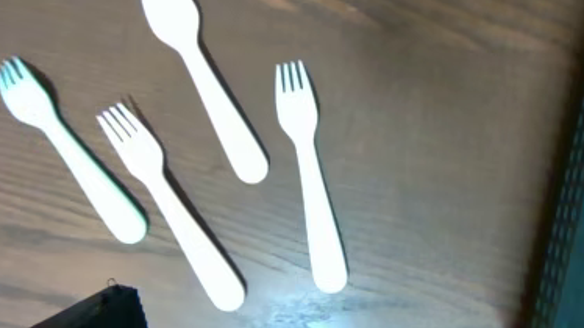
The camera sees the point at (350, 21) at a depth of 354 mm.
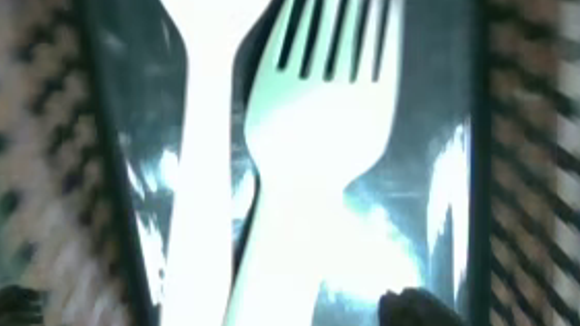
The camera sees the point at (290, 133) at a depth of 184 mm.
